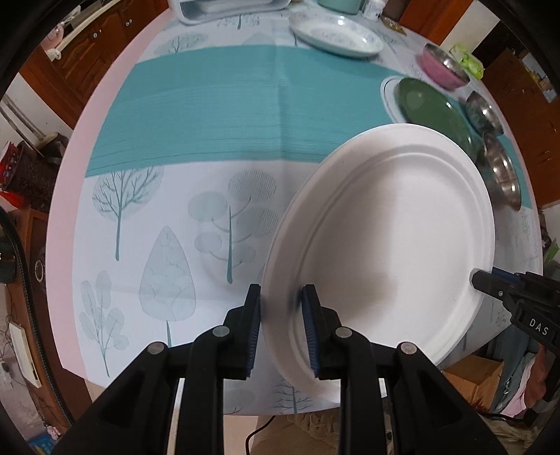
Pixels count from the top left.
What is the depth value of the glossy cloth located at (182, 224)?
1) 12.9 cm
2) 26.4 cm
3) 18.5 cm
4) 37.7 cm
3
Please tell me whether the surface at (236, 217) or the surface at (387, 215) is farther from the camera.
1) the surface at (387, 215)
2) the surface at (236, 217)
2
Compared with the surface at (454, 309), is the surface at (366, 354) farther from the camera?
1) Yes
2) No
2
